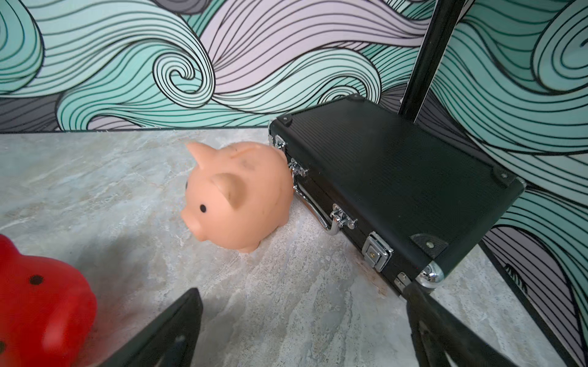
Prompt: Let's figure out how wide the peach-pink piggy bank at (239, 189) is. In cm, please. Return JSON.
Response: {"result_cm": 10.9}

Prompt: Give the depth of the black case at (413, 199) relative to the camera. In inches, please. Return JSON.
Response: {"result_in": 9.4}

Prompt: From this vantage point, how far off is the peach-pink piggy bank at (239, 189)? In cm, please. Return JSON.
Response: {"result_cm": 19.1}

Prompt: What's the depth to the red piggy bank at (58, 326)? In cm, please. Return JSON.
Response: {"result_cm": 13.9}

